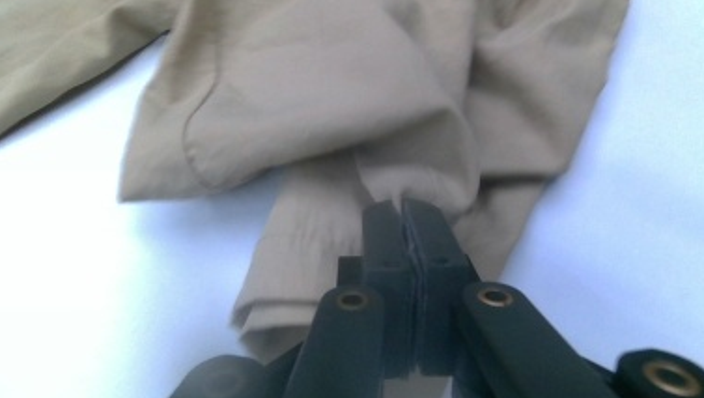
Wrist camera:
nearer of the spot at <288, 193> and the spot at <633, 202>: spot at <288, 193>
the spot at <471, 221> distance from lens (millimetres): 124
range to the spot at <374, 299> (millimetres): 70
distance camera to the spot at <325, 350> (millimetres): 59
